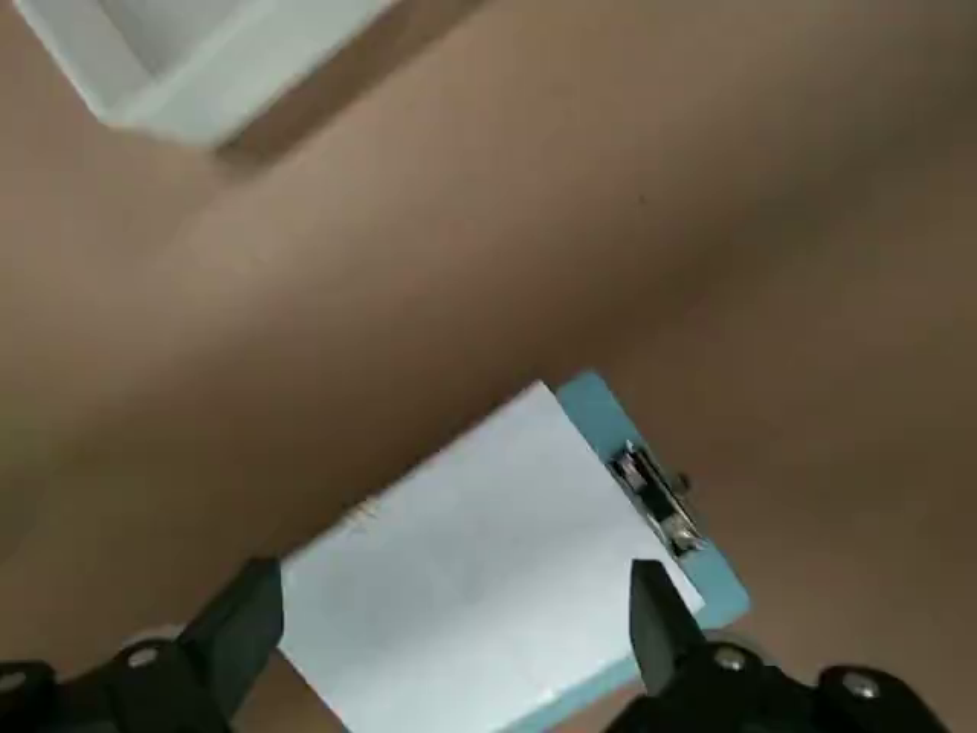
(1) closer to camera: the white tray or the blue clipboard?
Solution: the white tray
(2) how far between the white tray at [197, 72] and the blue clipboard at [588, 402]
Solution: 32.8cm
